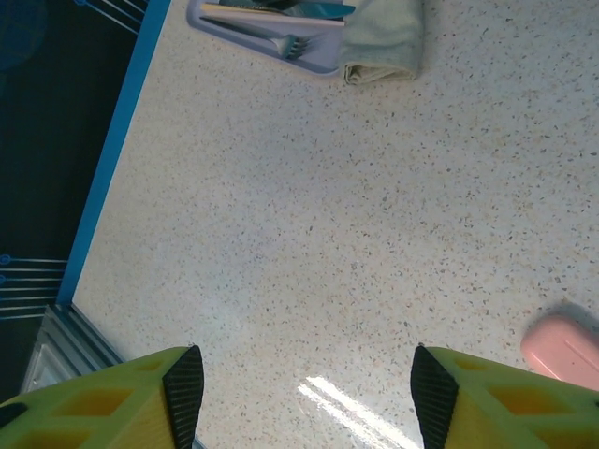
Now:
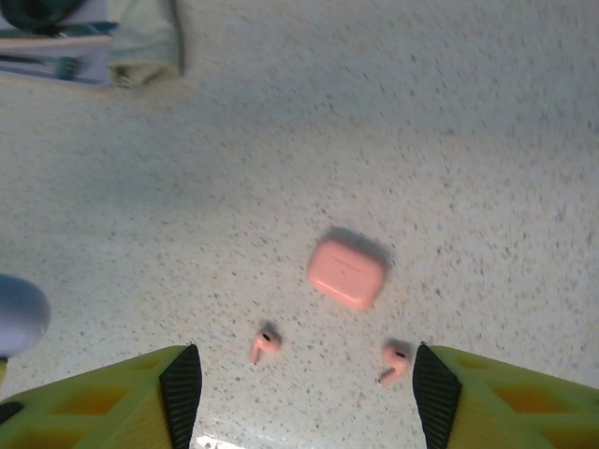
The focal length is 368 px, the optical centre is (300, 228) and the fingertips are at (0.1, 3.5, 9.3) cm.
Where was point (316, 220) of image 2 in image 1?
[546, 286]
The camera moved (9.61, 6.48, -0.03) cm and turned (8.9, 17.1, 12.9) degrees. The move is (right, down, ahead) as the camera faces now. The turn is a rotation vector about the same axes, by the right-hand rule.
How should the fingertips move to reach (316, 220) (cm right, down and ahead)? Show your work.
Same point in image 1: (546, 286)
Lens distortion: small
Without the rotation = (546, 286) rotated by (-8.9, -17.1, -12.9) degrees = (426, 295)
Shift in x = 426 - 316 = 110 px
Pixels from centre = 426 - 300 = 126 px
Depth = (focal length * move right - pixels from centre * move ahead) / shift = (368 * 9.61 - 126 * (-0.03)) / 110 = (3536.48 - (-3.78)) / 110 = 3540.26 / 110 = 32.2 cm
Right of the camera = (x - centre x) * depth / focal length = (316 - 300) * 32.2 / 368 = 1.4 cm
Down from the camera = (y - centre y) * depth / focal length = (220 - 228) * 32.2 / 368 = -0.7 cm
From the fingertips = (right, down, depth) - fingertips = (1.4, -0.7, 32.2) - (0.1, 3.5, 9.3) = (1.3, -4.2, 22.9) cm
Between the fingers? no
